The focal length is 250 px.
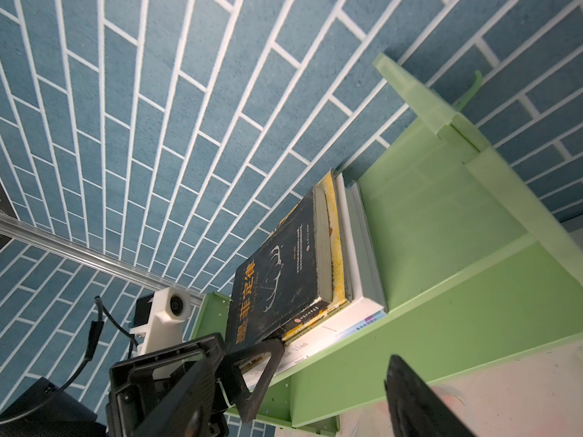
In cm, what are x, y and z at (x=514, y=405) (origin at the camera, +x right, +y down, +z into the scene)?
(29.4, 23.1, 31.4)

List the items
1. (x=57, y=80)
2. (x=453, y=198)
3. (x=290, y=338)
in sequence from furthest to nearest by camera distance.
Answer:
(x=57, y=80)
(x=290, y=338)
(x=453, y=198)

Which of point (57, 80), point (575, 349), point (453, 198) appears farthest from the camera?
point (57, 80)

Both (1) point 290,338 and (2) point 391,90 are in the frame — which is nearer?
(1) point 290,338

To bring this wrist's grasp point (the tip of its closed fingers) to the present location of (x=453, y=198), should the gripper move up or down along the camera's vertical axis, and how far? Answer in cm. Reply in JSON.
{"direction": "up", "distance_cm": 6.9}

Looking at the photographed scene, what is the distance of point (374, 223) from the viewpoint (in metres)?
0.279

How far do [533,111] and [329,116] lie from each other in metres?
0.232

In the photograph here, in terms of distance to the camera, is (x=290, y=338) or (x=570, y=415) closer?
(x=290, y=338)

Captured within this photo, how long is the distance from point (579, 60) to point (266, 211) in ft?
1.388

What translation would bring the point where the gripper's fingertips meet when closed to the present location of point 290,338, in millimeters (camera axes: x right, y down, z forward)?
(-2, 63, 157)

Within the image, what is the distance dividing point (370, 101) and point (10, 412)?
0.416 m

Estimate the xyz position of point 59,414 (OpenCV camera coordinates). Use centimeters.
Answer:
(-17.3, 13.7, 17.9)

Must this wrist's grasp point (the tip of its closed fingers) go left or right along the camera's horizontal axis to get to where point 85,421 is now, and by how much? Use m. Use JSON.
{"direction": "left", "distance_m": 0.164}

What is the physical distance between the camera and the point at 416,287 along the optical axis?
0.196 metres

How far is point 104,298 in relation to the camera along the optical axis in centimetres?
68.0

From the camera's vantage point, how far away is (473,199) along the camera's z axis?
0.190m

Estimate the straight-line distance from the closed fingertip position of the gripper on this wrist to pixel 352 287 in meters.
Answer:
0.130

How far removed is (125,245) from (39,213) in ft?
0.628

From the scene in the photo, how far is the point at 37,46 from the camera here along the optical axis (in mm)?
309

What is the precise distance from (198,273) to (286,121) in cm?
52.4

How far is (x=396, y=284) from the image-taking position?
21.4 cm

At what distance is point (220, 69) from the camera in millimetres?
298

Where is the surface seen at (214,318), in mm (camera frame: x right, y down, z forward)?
(-162, 198, 512)

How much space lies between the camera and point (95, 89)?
13.31 inches

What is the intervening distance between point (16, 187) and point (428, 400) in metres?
0.782

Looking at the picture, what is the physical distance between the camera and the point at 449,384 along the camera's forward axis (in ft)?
1.257
